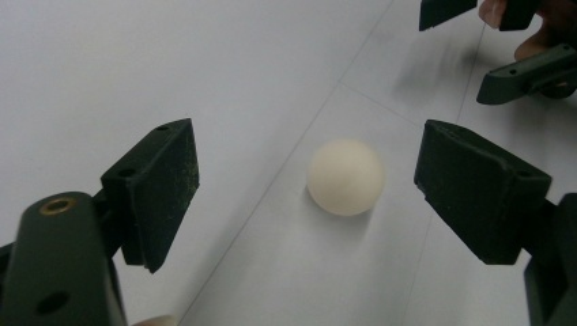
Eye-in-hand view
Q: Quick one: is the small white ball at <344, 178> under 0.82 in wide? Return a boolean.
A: false
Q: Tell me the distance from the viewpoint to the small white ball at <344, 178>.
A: ~5.4 in
